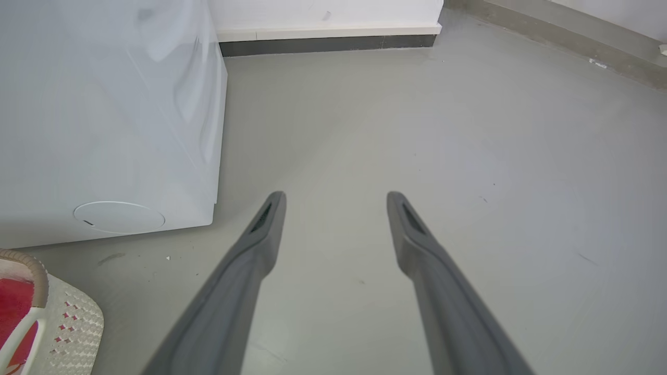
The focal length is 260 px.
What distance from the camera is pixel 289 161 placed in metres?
0.573

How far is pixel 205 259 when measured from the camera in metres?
0.445

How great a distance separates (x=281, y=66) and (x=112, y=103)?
0.625 metres

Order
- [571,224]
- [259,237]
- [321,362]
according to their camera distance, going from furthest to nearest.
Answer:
[571,224], [321,362], [259,237]

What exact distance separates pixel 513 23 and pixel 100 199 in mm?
1379

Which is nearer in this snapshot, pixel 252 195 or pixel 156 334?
pixel 156 334

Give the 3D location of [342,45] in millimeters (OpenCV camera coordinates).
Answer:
(30, -447, 814)

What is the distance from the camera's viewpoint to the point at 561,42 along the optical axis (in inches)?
36.54

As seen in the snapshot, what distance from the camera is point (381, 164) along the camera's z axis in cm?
57.9

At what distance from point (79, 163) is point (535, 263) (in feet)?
2.302

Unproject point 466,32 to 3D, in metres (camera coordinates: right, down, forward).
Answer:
(0.503, -0.580, 0.954)

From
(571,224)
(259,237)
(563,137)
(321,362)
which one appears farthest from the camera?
(563,137)

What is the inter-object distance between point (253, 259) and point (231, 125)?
2.016 ft

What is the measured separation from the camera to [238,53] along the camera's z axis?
0.794 metres

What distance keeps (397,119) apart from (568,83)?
0.632m

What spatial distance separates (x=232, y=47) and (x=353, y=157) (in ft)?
1.760

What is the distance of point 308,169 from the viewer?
0.566m

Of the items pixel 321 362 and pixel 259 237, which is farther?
pixel 321 362

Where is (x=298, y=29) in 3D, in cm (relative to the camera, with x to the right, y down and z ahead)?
(-10.2, -46.3, 75.6)

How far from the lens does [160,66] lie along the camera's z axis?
12.42 inches

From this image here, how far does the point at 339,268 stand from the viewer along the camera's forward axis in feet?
1.470

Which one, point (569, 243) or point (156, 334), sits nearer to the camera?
point (156, 334)

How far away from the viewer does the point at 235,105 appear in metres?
0.671
